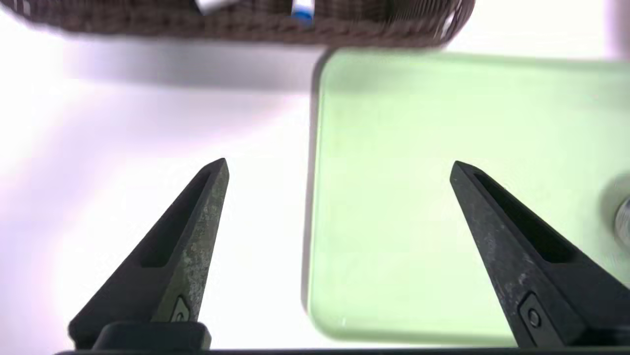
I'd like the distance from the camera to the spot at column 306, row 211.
The spot at column 306, row 211 sits about 29.8 cm away.
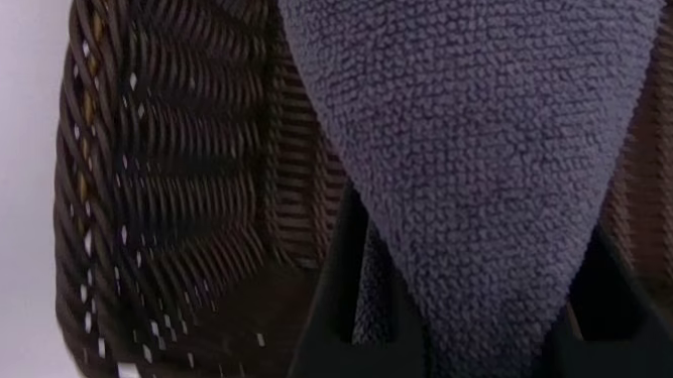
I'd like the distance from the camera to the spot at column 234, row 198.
The spot at column 234, row 198 sits about 26.7 cm away.
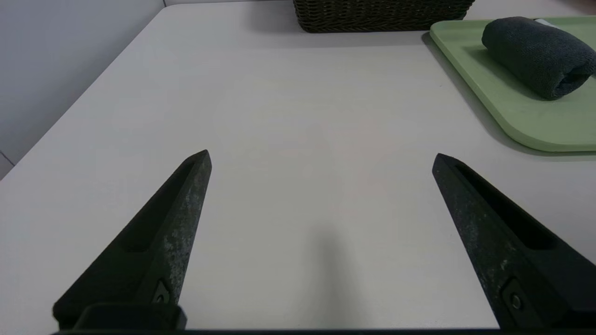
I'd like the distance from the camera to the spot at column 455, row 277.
The spot at column 455, row 277 sits about 17.5 cm away.
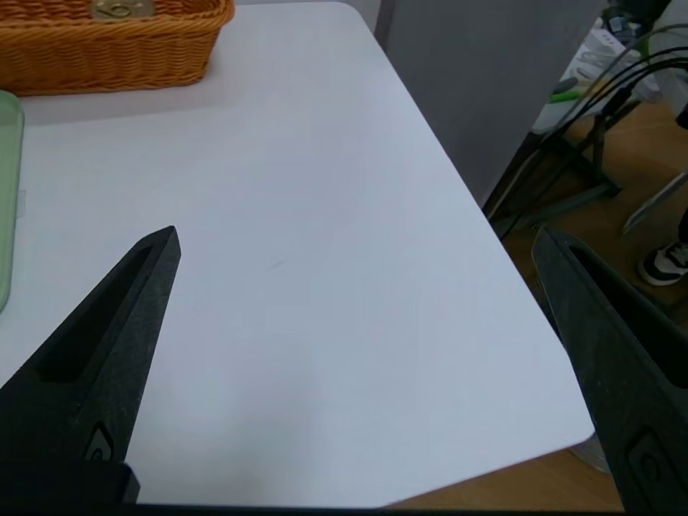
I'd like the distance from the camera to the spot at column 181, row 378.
The spot at column 181, row 378 sits about 31.0 cm away.
